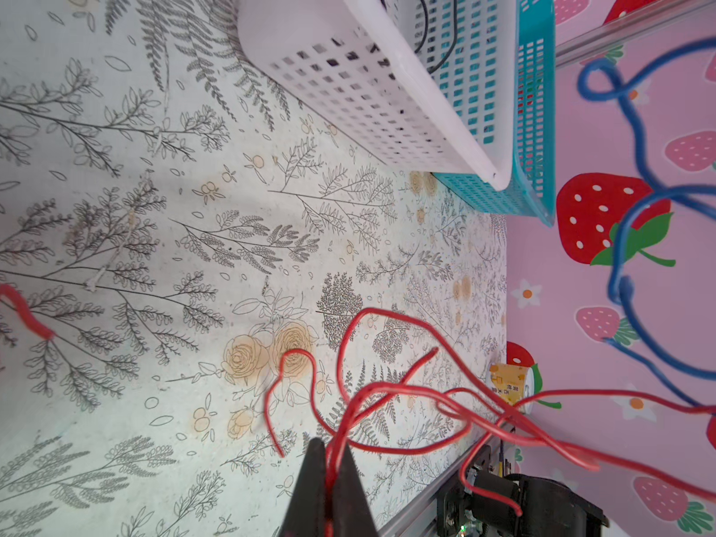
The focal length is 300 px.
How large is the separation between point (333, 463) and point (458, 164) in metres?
0.24

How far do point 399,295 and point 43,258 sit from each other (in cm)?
28.8

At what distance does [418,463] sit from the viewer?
36.3 cm

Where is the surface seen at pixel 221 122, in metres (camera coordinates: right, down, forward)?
(-0.085, -0.084, 0.181)

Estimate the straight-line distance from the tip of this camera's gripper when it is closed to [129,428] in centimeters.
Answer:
11.4

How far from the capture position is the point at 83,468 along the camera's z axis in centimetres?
12.1

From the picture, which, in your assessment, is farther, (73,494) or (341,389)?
(341,389)

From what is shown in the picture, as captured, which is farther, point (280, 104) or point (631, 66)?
point (631, 66)

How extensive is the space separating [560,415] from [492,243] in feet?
1.24

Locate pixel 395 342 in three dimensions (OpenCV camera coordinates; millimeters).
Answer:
(39, 77, 332)

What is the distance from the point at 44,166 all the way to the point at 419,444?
406mm

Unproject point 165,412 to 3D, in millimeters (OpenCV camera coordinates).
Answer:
(-104, 73, 149)

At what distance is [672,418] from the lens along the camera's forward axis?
0.57m

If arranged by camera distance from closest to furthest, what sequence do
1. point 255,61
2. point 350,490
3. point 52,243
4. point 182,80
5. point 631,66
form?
point 350,490 → point 52,243 → point 182,80 → point 255,61 → point 631,66

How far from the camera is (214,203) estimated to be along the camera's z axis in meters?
0.18

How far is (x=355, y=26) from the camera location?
0.14m

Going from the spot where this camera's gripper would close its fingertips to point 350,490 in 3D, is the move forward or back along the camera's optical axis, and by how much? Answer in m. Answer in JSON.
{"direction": "back", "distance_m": 0.023}

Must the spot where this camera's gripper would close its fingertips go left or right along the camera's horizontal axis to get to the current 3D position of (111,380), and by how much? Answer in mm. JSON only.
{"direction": "left", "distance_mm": 108}

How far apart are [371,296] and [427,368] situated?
151 mm

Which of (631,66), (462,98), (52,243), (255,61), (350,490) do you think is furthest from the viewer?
(631,66)

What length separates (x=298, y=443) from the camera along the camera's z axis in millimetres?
219

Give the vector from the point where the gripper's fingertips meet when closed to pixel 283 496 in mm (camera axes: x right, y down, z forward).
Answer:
(-44, 100, 115)

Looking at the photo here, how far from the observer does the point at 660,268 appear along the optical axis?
0.60 m

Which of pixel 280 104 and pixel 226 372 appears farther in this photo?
pixel 280 104

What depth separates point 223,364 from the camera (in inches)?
6.91

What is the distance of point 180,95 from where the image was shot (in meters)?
0.16

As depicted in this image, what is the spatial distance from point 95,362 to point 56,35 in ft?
0.45
